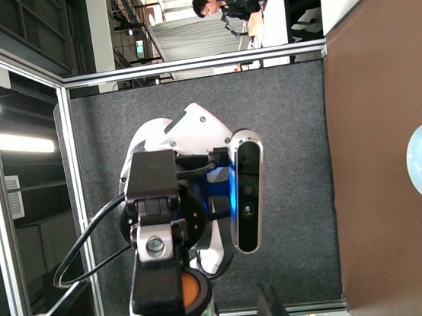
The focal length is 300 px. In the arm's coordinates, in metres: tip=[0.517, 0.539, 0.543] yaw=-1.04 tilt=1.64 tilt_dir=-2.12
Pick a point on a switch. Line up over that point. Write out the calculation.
Switch: pixel (191, 287)
Going straight down, the gripper lands at: (179, 291)
Error right in the image ≈ 0.015 m
Error up in the image ≈ -0.012 m
Image right, in the arm's axes = (cos(yaw), sin(yaw)) = (cos(-1.04), sin(-1.04)) = (0.506, -0.862)
Image up, in the arm's axes = (-sin(yaw), cos(yaw)) = (0.862, 0.506)
Move = error right * image right + error up * image up = 0.015 * (0.506, -0.862) + (-0.012) * (0.862, 0.506) = (-0.003, -0.019) m
New position = tip + move = (0.517, 0.539) + (-0.003, -0.019) = (0.514, 0.520) m
Length of the move = sqrt((-0.003)^2 + (-0.019)^2) = 0.019 m
Already lined up (within 0.02 m)? 0.019 < 0.02, so yes
